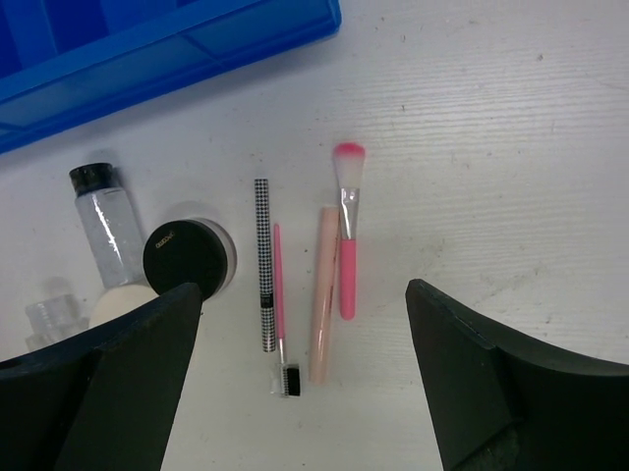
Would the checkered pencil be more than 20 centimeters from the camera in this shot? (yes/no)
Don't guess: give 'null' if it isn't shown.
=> Yes
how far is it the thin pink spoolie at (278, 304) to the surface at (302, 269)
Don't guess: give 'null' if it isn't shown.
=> 3.2 centimeters
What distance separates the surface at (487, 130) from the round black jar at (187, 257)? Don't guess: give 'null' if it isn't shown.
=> 21.9 centimeters
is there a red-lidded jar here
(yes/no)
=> No
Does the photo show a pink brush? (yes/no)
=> Yes
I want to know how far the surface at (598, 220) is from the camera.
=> 24.4 centimeters
